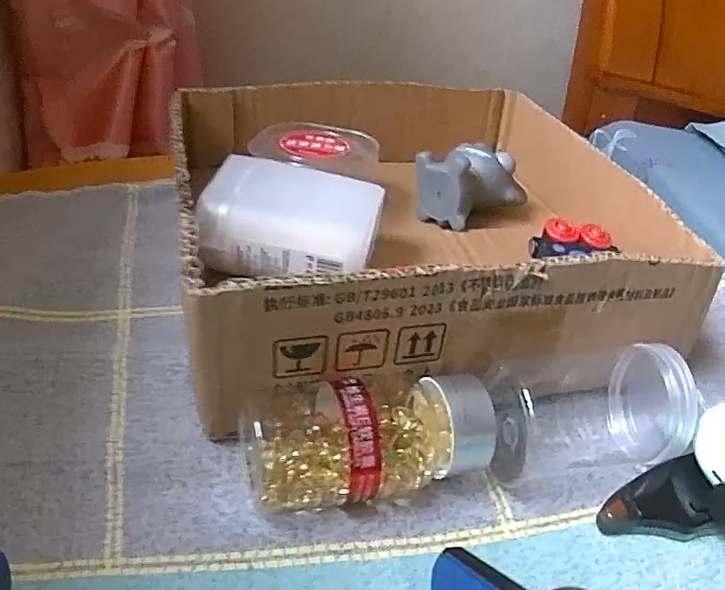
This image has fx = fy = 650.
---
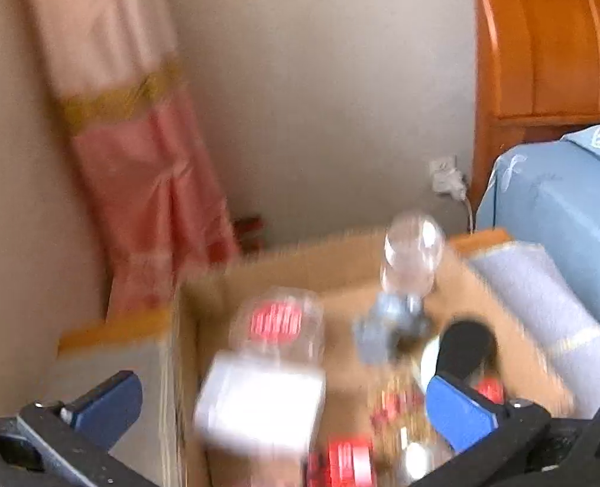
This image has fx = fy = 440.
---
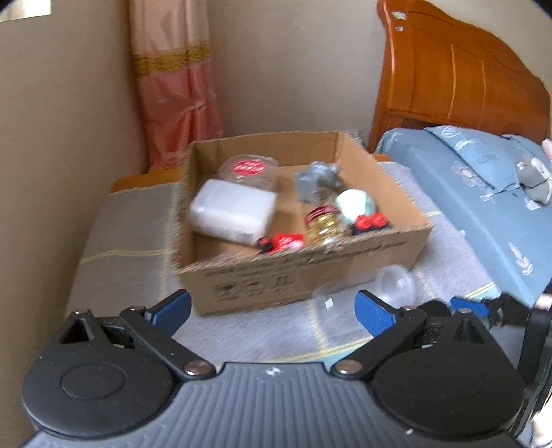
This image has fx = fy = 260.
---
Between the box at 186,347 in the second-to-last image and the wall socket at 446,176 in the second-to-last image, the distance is 101.1 cm.
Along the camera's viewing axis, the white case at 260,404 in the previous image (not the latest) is 28.4 cm out.
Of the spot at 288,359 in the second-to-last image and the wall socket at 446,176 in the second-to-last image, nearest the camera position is the spot at 288,359 in the second-to-last image.
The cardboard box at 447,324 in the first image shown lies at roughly 25.0 cm from the camera.
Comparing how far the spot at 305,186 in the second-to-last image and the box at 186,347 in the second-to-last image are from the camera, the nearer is the box at 186,347 in the second-to-last image.
